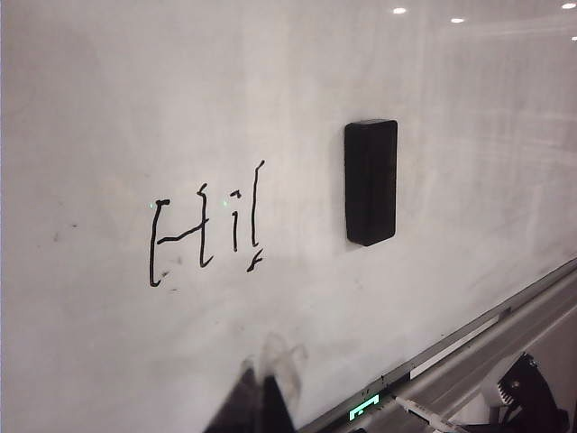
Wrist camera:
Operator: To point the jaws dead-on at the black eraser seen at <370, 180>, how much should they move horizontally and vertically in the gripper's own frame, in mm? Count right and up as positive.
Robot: [79, -85]
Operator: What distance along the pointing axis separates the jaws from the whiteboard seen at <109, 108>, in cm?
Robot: 20.3
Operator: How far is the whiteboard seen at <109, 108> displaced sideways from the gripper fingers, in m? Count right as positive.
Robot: -0.114
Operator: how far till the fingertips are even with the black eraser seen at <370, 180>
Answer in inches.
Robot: 12.1
